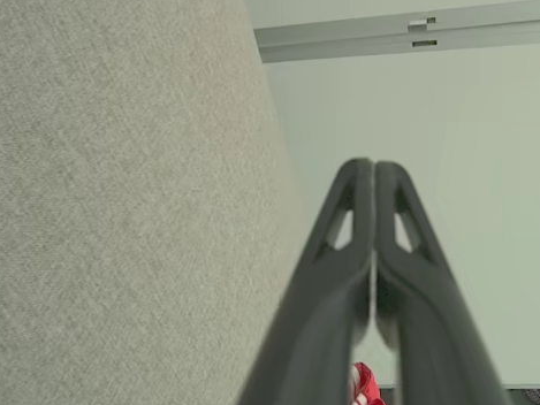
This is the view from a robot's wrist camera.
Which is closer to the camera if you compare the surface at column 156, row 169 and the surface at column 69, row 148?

the surface at column 69, row 148

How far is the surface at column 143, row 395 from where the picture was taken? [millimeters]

The surface at column 143, row 395 sits about 247 mm away.

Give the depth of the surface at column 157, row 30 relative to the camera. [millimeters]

It's roughly 256 mm from the lens.

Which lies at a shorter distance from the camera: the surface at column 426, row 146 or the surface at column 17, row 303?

The surface at column 17, row 303 is closer.

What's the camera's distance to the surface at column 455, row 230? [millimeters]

I'd say 968 mm.

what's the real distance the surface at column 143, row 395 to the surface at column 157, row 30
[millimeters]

Approximately 156 mm.

